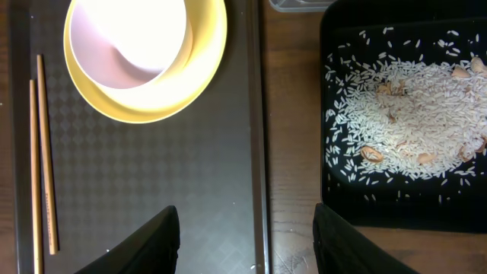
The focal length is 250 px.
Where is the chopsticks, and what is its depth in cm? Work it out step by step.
Position in the image: (46, 153)
Endpoints: (38, 55), (54, 254)
Size in pixels = sqrt((54 - 38)^2 + (254 - 55)^2) = 200 px
True size ≈ 24.2 cm
Distance = focal length * true size / size in pixels = 250 * 24.2 / 200 = 30.2 cm
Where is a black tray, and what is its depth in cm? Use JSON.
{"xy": [396, 205], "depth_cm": 22.5}
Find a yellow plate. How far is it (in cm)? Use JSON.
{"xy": [204, 83], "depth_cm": 25.3}
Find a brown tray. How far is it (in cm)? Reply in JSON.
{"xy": [191, 191], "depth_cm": 26.3}
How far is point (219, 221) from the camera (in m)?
0.257
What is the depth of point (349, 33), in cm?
23.1
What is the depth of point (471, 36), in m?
0.211
